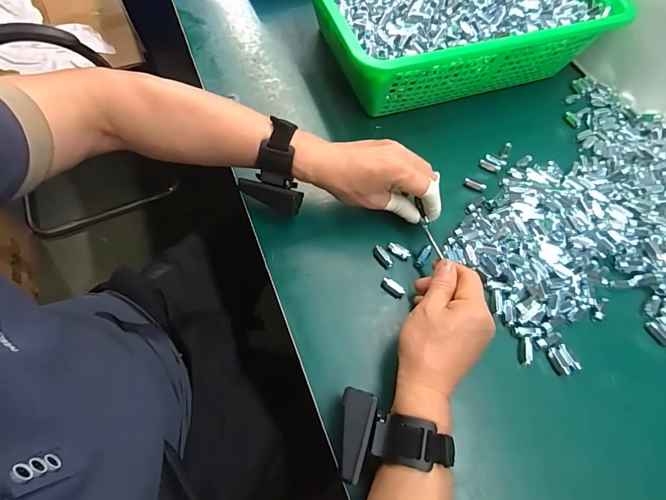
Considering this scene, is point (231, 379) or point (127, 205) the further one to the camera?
point (127, 205)

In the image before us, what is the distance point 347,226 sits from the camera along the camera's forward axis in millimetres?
449

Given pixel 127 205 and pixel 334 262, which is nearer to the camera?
pixel 334 262

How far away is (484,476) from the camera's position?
33.3 centimetres

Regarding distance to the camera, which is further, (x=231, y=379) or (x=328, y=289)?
(x=231, y=379)

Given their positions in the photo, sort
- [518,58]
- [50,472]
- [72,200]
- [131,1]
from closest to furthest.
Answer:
1. [50,472]
2. [518,58]
3. [72,200]
4. [131,1]

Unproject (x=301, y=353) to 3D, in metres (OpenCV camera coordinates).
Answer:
(-0.031, 0.103, 0.372)

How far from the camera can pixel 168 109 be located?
35.2cm

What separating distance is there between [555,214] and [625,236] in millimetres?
80

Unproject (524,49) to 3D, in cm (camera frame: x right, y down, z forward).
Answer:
(24.2, -25.3, 47.1)

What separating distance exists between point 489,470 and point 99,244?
1.314 m

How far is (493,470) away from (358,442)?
0.430ft

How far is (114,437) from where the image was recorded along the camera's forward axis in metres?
0.326

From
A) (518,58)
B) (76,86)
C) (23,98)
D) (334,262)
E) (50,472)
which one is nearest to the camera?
(50,472)

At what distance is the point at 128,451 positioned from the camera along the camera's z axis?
0.333 m

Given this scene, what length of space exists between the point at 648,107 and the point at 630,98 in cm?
2.6

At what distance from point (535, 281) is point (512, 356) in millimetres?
86

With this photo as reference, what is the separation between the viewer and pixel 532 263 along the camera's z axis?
1.371 ft

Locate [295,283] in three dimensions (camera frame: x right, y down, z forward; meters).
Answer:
(-0.042, 0.037, 0.412)

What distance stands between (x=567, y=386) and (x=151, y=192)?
4.299ft

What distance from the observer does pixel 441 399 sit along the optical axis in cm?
30.4

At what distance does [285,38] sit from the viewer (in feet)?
2.005

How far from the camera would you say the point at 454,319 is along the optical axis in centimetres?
32.0
